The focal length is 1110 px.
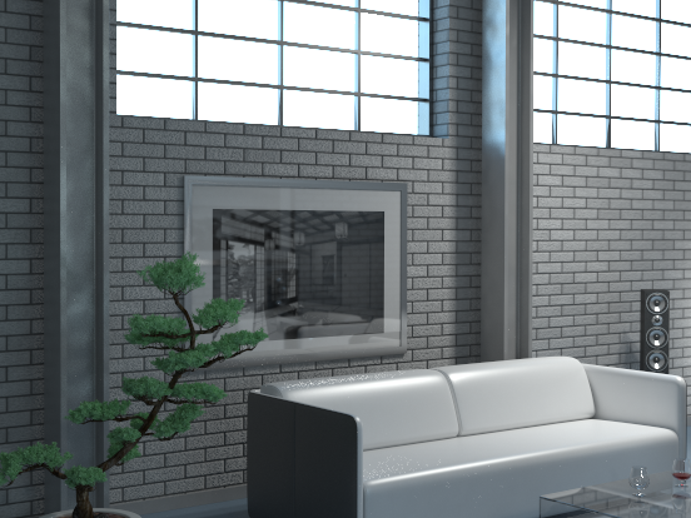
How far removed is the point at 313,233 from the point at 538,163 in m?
1.86

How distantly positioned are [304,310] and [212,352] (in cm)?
184

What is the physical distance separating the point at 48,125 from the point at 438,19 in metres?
2.76

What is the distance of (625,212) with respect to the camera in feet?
25.5

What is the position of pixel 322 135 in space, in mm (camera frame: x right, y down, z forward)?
(-131, -692, 6218)

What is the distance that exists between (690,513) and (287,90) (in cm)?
318

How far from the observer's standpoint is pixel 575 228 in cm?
748

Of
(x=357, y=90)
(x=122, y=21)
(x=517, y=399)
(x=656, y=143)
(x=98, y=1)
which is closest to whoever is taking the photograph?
(x=98, y=1)

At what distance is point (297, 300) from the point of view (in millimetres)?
6123

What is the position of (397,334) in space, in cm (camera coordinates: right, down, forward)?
(31, 45, 656)

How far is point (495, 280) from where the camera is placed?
674cm

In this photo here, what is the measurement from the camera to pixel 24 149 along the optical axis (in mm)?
5194

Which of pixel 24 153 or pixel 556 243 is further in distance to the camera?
pixel 556 243

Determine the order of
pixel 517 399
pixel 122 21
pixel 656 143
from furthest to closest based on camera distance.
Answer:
pixel 656 143 → pixel 517 399 → pixel 122 21

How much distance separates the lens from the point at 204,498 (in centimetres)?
581

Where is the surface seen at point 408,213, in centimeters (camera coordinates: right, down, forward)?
(37, -27, 661)

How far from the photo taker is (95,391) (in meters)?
5.20

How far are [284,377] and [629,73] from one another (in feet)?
12.1

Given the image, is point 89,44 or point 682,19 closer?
point 89,44

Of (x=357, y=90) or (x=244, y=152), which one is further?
(x=357, y=90)

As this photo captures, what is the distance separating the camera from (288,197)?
6072 millimetres

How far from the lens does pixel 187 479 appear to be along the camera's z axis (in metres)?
5.76

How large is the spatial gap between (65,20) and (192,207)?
1.19 meters
